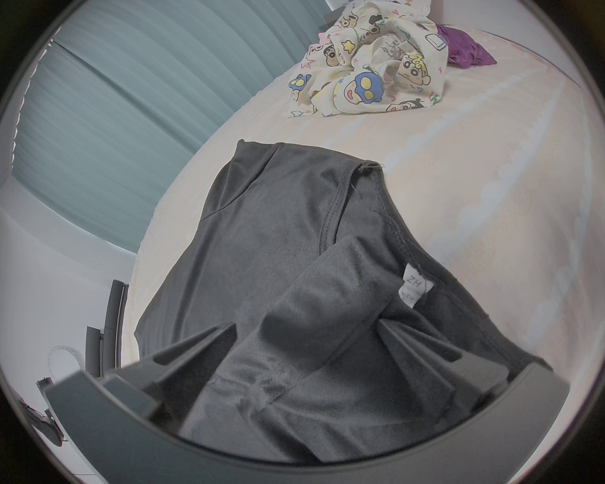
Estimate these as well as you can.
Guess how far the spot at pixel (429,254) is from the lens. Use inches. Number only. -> 3.2
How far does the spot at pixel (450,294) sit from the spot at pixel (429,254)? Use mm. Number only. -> 26
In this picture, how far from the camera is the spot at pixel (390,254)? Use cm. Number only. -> 8.9
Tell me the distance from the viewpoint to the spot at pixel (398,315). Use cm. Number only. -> 7.9
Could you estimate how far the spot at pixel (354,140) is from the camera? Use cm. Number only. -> 14.9
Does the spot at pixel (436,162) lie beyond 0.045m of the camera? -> Yes
